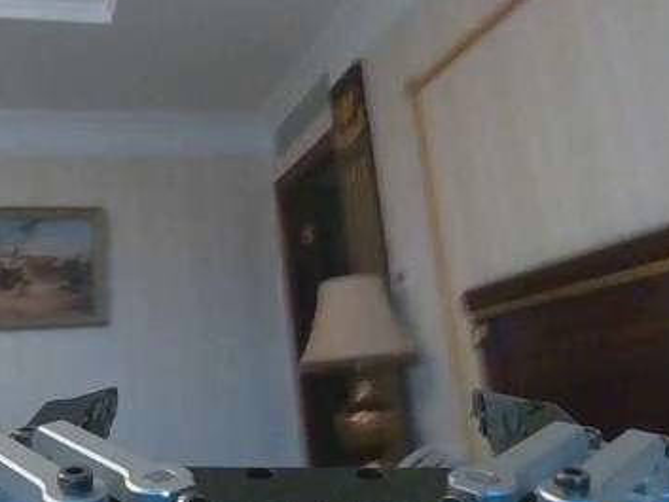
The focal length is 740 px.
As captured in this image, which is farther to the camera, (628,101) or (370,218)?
(370,218)

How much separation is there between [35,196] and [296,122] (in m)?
1.391

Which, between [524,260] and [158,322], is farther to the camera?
[158,322]

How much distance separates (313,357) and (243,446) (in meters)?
1.358

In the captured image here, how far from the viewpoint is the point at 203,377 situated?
12.396ft

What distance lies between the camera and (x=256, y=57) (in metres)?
3.488

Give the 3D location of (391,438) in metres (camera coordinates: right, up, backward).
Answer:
(0.190, -0.653, -2.625)

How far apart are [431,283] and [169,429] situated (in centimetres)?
170.5

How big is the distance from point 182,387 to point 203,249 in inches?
29.02

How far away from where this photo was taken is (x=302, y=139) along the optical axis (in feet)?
12.316

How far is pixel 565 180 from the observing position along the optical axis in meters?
2.039

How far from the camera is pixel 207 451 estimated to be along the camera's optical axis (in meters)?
3.707

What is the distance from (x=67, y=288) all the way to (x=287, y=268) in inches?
45.93

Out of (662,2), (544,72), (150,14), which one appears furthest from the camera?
(150,14)

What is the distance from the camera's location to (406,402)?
2849 mm

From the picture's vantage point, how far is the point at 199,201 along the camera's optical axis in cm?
398.9

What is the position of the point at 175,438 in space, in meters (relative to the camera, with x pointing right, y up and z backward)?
(-0.798, -0.936, -3.652)

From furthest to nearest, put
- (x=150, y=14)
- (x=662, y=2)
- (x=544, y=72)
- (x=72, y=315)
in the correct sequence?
(x=72, y=315) → (x=150, y=14) → (x=544, y=72) → (x=662, y=2)

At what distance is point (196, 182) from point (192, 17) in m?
1.148

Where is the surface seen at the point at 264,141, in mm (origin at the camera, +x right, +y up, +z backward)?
(-406, 625, -4183)

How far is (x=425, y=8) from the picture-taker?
2665 millimetres

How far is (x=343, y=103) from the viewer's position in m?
3.242

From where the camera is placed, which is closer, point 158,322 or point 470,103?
point 470,103
